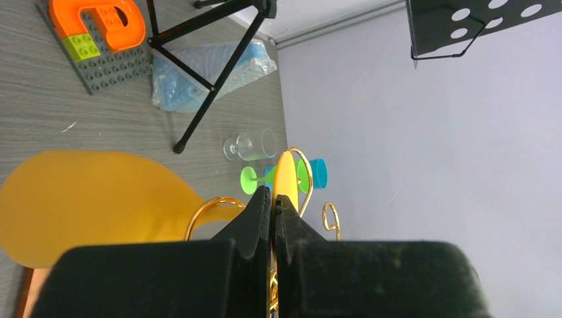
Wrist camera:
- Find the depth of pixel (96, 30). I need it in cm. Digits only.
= 43.7
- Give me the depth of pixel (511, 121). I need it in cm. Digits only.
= 74.2
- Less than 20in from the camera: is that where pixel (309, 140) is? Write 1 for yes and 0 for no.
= 0
